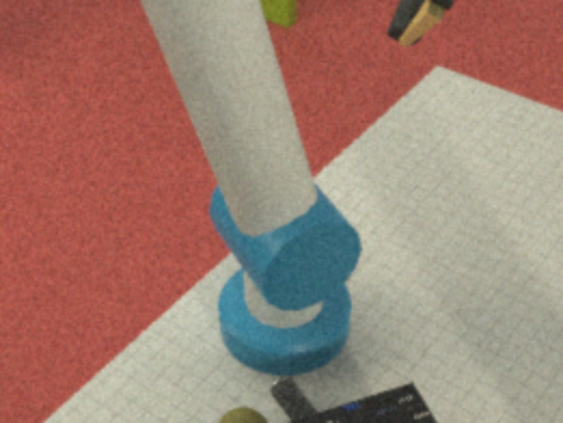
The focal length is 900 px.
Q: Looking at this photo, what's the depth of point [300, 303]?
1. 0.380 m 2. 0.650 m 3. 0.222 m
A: 2
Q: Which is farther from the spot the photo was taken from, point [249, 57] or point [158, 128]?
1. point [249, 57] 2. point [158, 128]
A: 2
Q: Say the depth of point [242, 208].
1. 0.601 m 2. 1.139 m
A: 1
